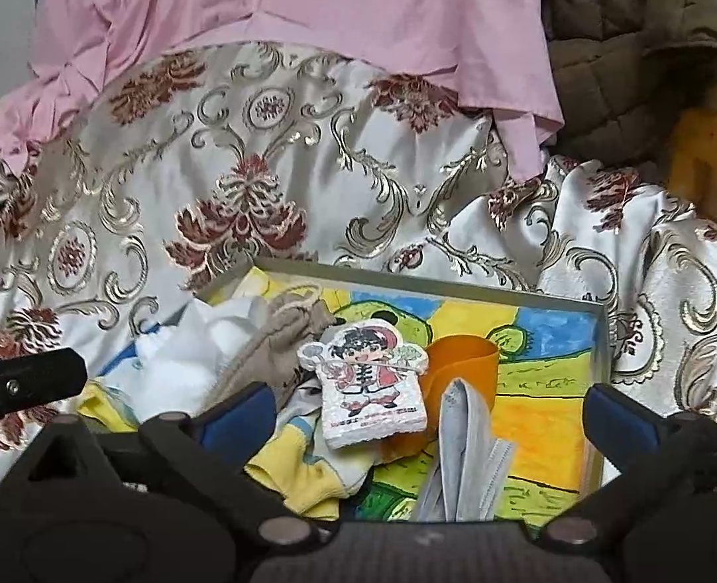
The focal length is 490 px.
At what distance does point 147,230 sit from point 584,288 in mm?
453

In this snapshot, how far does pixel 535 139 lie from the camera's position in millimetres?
562

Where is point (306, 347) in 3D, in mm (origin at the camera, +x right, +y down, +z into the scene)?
(-33, 35, 305)

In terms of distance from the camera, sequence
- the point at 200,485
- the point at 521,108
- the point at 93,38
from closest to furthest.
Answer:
the point at 200,485 → the point at 521,108 → the point at 93,38

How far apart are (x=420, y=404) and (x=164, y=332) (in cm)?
19.9

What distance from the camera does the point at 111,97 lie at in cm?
63.0

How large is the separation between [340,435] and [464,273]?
26.7 cm

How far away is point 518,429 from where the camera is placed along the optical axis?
0.307 meters

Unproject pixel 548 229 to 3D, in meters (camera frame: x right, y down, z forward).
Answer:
(0.212, -0.069, 0.519)

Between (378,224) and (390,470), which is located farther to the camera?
(378,224)

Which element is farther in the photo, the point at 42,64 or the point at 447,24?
the point at 42,64

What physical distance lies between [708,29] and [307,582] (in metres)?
0.523

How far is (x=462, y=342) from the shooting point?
1.055ft

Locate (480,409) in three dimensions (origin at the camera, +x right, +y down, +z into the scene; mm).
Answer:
(66, 66, 262)

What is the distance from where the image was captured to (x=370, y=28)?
2.650 feet

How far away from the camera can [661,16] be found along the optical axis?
0.384 meters

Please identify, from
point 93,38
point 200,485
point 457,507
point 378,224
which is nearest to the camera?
point 200,485

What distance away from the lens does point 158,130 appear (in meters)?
0.550

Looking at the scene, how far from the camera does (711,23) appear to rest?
32.8 cm

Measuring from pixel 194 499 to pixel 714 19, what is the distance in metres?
0.530

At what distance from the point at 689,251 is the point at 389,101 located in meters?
0.383

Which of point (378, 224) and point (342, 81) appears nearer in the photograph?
point (378, 224)

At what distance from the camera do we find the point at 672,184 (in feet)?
1.650
